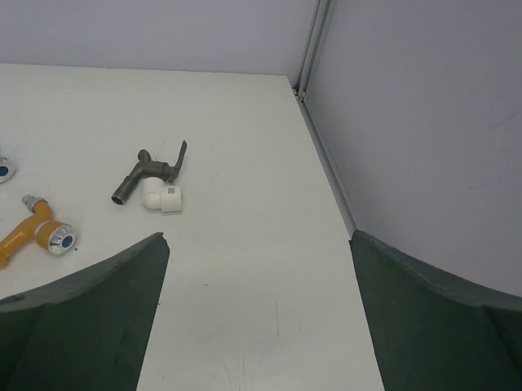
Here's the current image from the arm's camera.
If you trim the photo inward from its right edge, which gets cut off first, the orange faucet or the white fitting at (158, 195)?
the white fitting
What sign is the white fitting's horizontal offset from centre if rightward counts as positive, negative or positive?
negative
